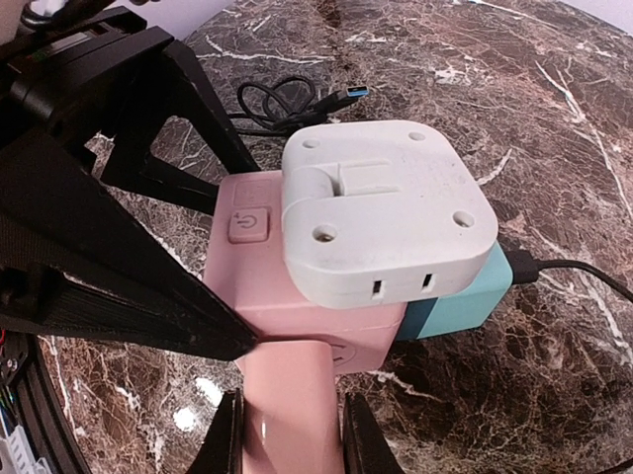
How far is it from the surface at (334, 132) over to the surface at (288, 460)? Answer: approx. 0.099 metres
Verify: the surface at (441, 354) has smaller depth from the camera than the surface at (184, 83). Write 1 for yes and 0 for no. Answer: 0
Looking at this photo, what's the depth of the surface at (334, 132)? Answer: approx. 0.110 metres
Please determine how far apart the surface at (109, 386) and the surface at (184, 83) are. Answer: approx. 0.241 metres
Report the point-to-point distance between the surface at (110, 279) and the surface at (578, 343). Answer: approx. 0.223 metres
